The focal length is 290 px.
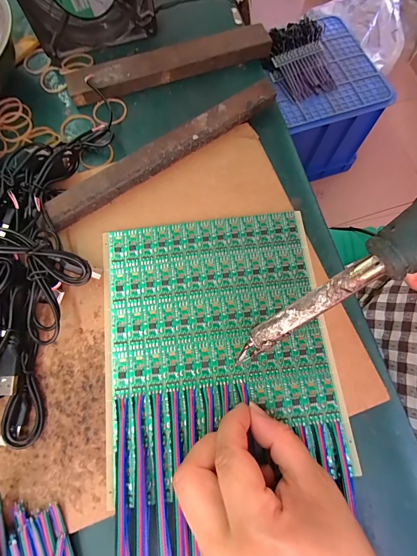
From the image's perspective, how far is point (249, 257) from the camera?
0.236m

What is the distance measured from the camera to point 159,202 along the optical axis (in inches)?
9.95

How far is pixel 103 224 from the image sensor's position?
0.247 m

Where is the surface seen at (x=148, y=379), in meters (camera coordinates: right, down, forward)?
(-0.043, 0.073, 0.210)

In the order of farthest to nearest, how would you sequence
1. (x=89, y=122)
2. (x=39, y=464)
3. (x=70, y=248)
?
(x=89, y=122), (x=70, y=248), (x=39, y=464)

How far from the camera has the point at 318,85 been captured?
87.5cm

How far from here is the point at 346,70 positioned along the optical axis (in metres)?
0.905

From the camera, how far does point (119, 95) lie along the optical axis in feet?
0.960

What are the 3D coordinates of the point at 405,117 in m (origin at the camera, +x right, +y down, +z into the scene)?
(0.838, -0.683, 1.248)

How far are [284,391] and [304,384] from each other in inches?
0.62

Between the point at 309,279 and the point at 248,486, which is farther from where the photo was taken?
the point at 309,279

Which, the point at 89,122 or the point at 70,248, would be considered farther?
the point at 89,122

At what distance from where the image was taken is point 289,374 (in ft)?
0.693

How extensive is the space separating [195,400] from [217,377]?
21mm

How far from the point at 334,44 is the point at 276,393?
1163mm

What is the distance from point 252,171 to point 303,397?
191mm

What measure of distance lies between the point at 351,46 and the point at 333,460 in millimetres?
1202

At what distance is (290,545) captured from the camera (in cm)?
12.5

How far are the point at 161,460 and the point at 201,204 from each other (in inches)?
7.73

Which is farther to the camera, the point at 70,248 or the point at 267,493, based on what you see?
the point at 70,248

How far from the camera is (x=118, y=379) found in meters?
0.210

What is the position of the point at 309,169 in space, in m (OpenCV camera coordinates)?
(0.375, -0.401, 1.085)

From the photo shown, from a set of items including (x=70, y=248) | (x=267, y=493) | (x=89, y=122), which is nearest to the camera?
(x=267, y=493)
